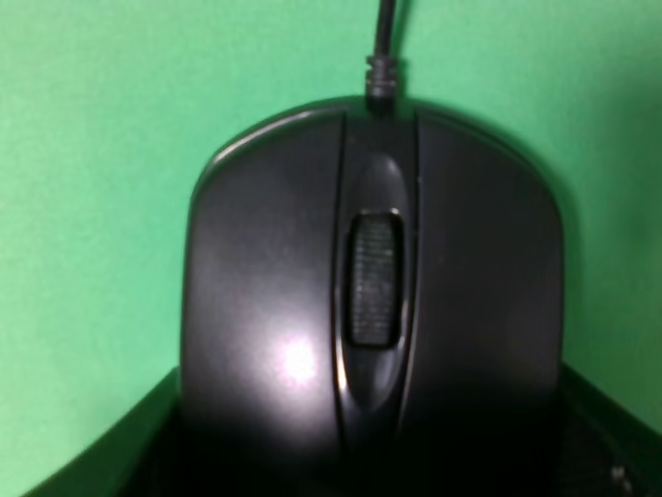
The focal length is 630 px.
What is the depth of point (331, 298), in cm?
8.7
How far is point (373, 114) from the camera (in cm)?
9.3
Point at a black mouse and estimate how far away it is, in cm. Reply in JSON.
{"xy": [373, 285], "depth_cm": 8.8}
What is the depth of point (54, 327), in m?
0.126
